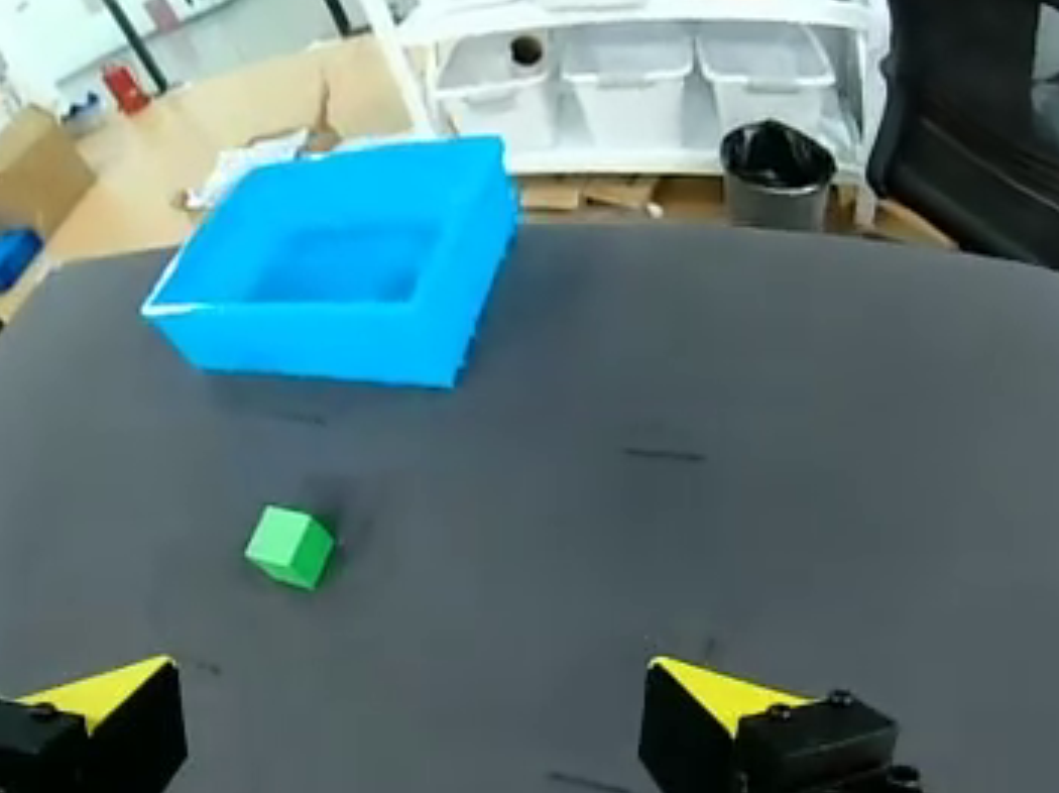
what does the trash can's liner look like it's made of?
it looks like thin black plastic.

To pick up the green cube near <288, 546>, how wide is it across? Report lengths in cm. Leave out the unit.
4.2

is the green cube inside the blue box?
no, it's on the table

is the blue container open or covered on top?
it's open at the top, with no lid on it.

